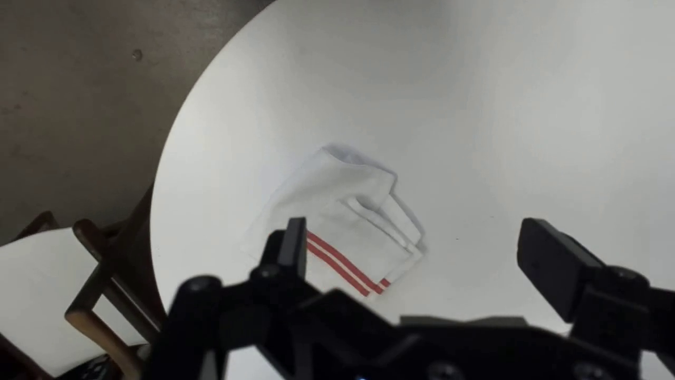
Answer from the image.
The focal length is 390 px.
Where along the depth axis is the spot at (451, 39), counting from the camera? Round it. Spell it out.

Eighteen inches.

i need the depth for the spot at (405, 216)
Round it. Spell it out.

Twenty-one inches.

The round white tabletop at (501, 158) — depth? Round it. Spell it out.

Twenty inches.

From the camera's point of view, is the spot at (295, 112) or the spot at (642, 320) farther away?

The spot at (295, 112).

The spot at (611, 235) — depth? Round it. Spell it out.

Twenty-one inches.

